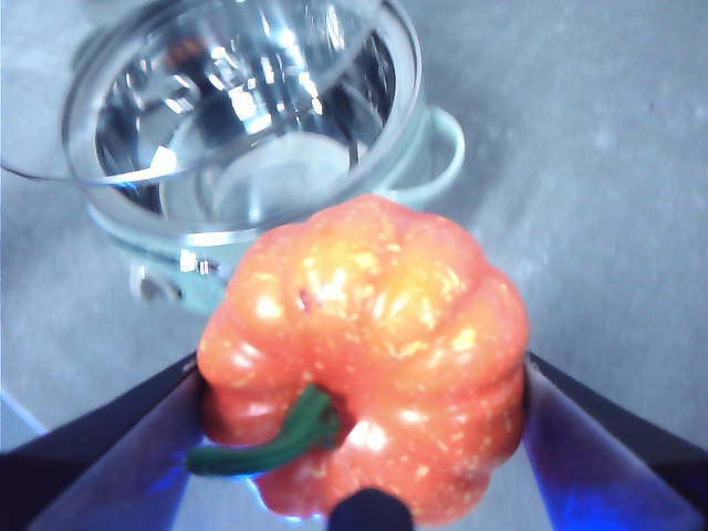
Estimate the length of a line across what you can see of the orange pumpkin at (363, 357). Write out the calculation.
Real size ≈ 6.5 cm
Endpoints: (199, 345), (523, 369)
Apparent size = √((523 − 199)² + (369 − 345)²) = 325 px
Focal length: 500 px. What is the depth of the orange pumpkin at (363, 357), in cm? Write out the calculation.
Distance from the camera = focal length × real size ÷ apparent size = 500 × 6.5 ÷ 325 = 10.0 cm
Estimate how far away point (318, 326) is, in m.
0.093
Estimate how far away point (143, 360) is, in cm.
39.2
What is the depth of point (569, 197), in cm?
41.2
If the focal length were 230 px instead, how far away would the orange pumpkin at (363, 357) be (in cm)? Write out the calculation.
Distance from the camera = focal length × real size ÷ apparent size = 230 × 6.5 ÷ 325 = 4.6 cm
